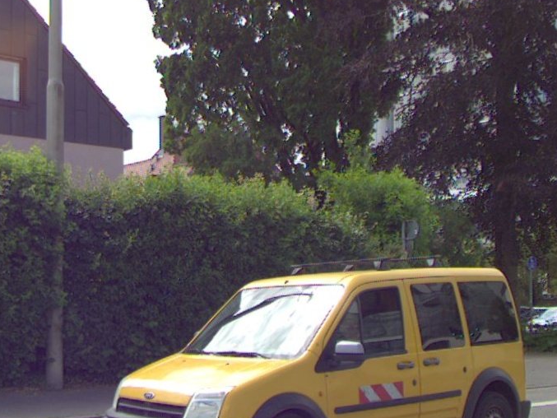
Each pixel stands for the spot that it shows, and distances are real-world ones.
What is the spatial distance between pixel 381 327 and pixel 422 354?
0.48 meters

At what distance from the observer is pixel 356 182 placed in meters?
18.8

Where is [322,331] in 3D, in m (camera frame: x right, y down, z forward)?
(0.43, 1.21, 8.60)

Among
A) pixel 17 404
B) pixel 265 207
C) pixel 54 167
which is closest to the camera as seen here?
pixel 17 404

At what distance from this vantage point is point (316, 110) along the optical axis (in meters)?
36.2

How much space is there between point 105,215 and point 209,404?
21.3 ft

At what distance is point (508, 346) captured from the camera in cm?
857

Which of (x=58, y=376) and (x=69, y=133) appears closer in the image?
(x=58, y=376)

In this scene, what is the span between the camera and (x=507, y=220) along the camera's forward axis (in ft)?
91.7

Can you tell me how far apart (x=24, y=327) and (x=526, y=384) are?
266 inches

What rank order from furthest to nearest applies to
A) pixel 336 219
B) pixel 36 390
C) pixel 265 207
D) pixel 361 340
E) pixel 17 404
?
pixel 336 219 → pixel 265 207 → pixel 36 390 → pixel 17 404 → pixel 361 340

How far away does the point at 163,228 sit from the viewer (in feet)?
43.6

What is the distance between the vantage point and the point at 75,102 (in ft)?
80.5

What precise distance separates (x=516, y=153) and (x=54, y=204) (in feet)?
65.5

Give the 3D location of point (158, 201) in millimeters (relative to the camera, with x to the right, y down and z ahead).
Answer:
(-1923, -140, 13029)

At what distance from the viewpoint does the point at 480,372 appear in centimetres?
816

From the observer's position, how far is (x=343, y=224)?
16.4 meters

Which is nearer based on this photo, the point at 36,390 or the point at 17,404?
the point at 17,404

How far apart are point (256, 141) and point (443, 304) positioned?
25.5m

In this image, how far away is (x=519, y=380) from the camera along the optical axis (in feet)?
29.0

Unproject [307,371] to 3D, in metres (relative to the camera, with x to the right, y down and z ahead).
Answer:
(0.22, 1.25, 6.63)

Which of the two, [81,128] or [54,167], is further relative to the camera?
[81,128]

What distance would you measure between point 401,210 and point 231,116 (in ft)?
51.0
